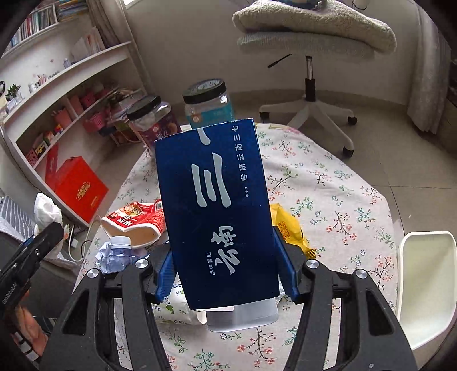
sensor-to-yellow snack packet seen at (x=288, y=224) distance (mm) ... 232
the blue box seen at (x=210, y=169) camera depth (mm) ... 87
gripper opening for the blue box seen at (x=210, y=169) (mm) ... 54
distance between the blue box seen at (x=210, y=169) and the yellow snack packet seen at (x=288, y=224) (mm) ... 182
